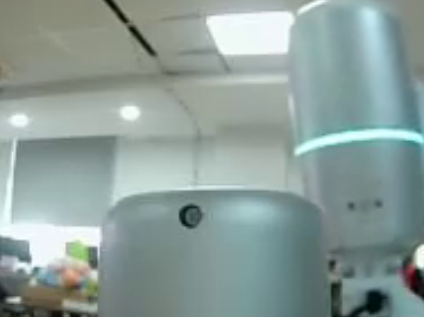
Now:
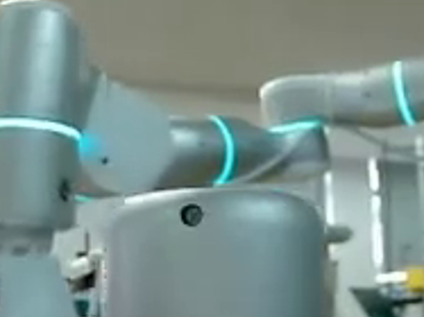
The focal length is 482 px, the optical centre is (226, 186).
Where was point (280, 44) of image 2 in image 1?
out of view
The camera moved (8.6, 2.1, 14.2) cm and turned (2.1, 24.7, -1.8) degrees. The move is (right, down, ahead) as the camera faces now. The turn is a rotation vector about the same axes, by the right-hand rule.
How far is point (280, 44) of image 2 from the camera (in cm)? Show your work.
Same point in image 1: out of view, so can't triangulate
Depth ≈ 339.9 cm
